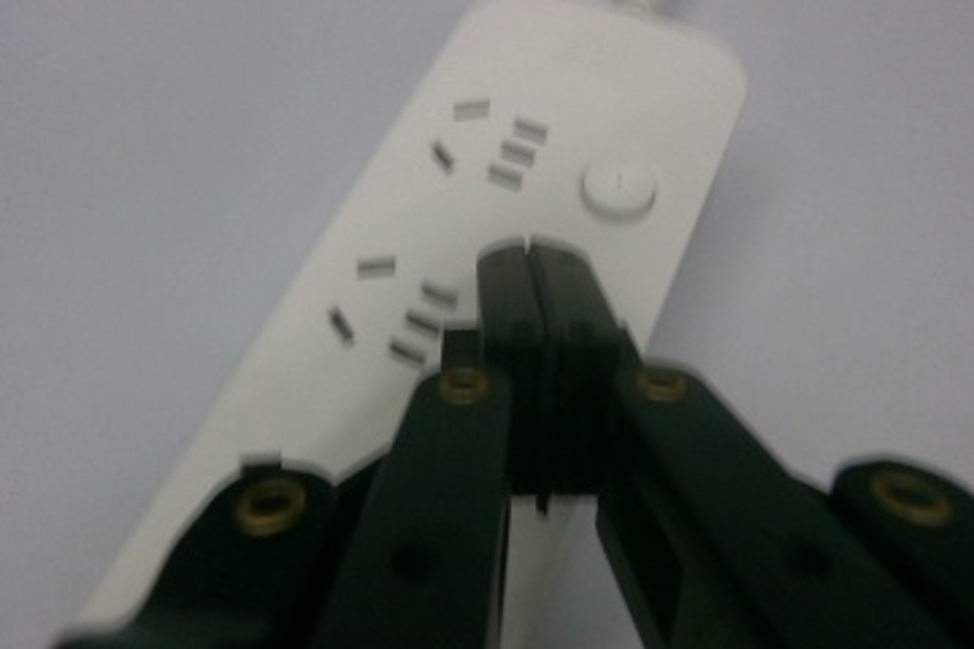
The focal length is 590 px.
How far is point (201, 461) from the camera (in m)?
0.105
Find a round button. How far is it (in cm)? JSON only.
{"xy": [618, 182], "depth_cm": 11.7}
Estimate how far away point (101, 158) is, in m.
0.173
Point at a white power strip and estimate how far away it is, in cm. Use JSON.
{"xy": [558, 136], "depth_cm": 12.5}
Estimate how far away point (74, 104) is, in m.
0.183
